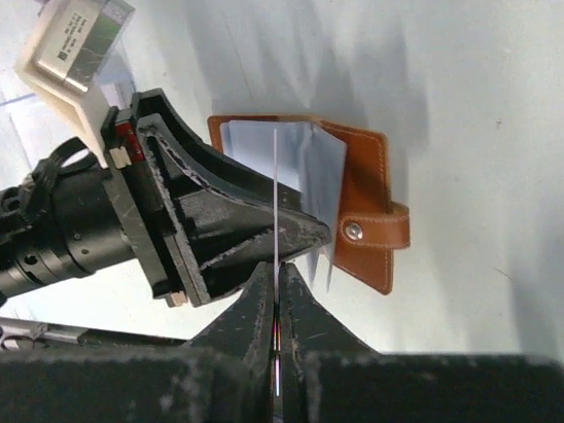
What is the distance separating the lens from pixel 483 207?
266 mm

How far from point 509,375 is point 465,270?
0.899 ft

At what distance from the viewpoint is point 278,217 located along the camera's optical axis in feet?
0.79

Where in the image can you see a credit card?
[276,176]

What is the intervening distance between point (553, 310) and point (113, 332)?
464 millimetres

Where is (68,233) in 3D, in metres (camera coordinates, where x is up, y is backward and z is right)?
(-0.011, -0.217, -0.105)

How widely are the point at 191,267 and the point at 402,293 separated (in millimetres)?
163

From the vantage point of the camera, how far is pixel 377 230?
0.27 metres

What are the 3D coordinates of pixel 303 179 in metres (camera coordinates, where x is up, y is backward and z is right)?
(0.021, -0.297, 0.014)

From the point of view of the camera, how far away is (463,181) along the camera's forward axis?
26.7cm

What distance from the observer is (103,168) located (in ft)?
0.67

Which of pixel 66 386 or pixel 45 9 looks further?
pixel 45 9

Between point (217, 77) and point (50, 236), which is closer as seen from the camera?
point (50, 236)

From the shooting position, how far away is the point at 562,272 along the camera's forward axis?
0.26m

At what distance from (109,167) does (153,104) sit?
6.1cm

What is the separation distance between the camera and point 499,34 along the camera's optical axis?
9.05 inches

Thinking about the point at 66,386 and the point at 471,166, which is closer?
the point at 66,386

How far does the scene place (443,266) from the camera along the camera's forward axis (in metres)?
0.29
